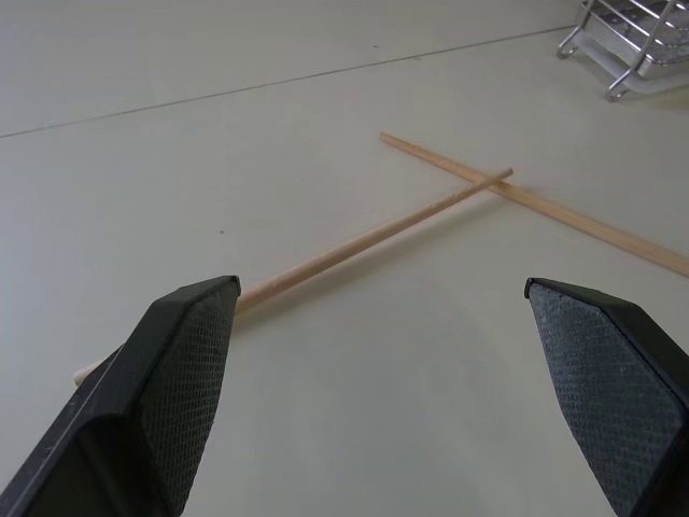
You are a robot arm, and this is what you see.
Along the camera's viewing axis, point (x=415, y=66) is 307mm out.
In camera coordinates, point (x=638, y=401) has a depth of 64mm.
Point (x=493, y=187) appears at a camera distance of 233mm.
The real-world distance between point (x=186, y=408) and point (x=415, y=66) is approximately 300mm.
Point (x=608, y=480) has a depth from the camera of 72mm.
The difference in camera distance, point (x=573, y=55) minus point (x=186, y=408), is 246mm.
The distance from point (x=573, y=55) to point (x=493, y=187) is 169mm.
